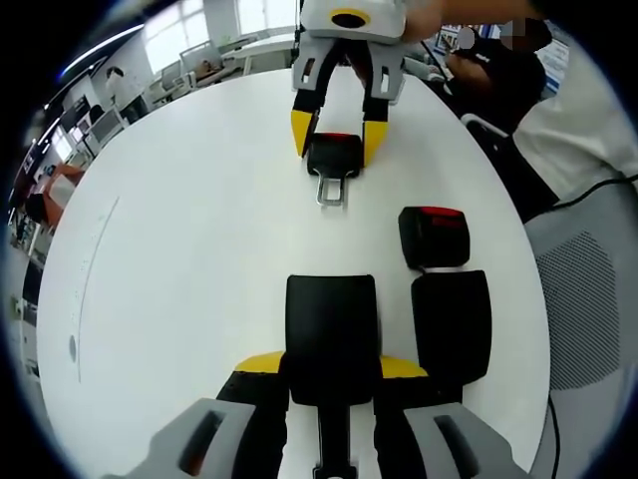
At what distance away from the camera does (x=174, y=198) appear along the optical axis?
17.9 centimetres

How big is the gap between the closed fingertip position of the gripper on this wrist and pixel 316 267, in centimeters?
5.9

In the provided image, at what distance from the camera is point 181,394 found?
100mm

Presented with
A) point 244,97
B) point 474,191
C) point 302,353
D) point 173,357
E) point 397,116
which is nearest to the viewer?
point 302,353

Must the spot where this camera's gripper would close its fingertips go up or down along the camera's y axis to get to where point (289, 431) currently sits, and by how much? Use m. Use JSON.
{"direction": "down", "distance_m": 0.054}

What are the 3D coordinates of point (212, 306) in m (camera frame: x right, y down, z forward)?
(-0.082, 0.037, 0.132)

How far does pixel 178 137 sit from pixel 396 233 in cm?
35.3

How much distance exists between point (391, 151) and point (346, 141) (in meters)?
0.060

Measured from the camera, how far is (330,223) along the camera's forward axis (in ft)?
0.526

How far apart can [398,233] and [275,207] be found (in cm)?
10.1

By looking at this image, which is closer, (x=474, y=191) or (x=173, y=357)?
(x=173, y=357)

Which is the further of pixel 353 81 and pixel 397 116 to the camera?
pixel 353 81

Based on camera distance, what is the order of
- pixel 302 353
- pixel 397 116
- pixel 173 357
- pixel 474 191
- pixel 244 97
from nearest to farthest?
pixel 302 353
pixel 173 357
pixel 474 191
pixel 397 116
pixel 244 97

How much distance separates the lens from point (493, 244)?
0.504 ft

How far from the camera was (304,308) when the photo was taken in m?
0.100

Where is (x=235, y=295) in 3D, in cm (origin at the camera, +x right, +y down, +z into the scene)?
(-6.4, 2.8, 13.6)

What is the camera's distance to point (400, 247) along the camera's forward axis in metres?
0.151

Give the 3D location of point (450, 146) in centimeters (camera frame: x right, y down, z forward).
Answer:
(16.1, -14.3, 21.6)

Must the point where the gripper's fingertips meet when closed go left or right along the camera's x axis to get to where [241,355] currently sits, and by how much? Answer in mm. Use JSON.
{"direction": "left", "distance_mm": 59}

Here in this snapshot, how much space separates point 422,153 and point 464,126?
16.4cm

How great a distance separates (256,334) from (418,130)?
0.965ft

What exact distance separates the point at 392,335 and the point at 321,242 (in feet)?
0.266

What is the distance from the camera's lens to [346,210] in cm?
16.6

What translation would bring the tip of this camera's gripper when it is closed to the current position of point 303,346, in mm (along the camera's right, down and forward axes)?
(-15, -15, -23)

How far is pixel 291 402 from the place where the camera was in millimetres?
108

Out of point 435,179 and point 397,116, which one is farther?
point 397,116

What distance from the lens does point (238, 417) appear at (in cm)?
4.9
